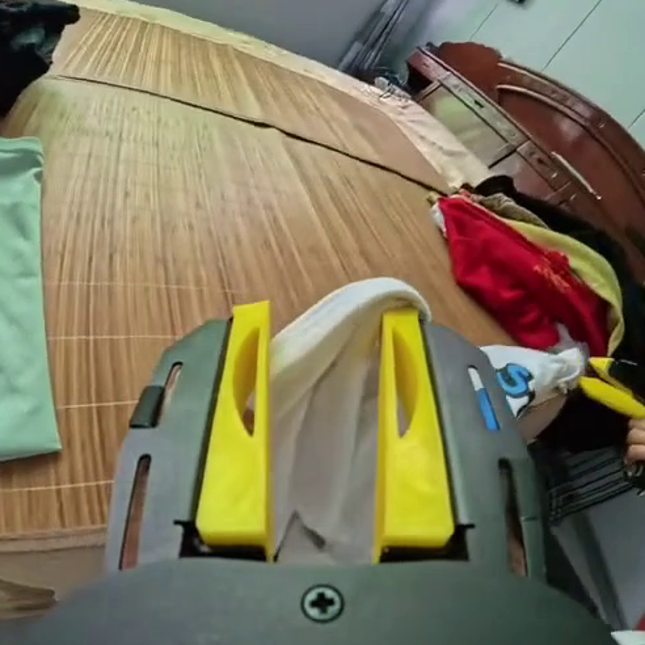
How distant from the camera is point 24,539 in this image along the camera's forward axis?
0.717 ft

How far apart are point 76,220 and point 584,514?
2404mm

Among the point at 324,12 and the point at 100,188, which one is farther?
the point at 324,12

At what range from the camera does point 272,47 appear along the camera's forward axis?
5.052ft

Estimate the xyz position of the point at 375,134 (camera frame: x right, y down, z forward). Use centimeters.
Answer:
(21.3, -75.6, 136.5)

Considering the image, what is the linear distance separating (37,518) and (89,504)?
0.051 m

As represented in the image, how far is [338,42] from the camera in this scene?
235.1cm

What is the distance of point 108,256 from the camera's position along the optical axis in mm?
436

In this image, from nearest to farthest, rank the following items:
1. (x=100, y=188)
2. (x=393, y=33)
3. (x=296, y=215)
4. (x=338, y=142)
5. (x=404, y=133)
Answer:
(x=100, y=188), (x=296, y=215), (x=338, y=142), (x=404, y=133), (x=393, y=33)

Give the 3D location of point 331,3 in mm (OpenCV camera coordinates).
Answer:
(59, -2289, 2059)

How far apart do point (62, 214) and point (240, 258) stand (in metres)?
0.278

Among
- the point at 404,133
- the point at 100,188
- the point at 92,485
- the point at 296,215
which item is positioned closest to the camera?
the point at 92,485

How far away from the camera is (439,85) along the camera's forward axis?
201.4cm

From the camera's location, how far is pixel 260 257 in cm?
59.1

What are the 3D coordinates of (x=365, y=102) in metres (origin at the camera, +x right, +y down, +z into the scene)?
(0.215, -1.111, 1.670)

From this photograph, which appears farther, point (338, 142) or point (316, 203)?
point (338, 142)

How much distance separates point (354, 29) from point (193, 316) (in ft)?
9.597

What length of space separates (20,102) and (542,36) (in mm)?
2619

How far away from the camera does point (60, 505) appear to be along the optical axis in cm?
25.4

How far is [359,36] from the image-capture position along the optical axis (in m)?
2.344

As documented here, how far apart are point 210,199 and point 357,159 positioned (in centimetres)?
63.9

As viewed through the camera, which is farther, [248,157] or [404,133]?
[404,133]

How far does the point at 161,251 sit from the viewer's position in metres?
0.489
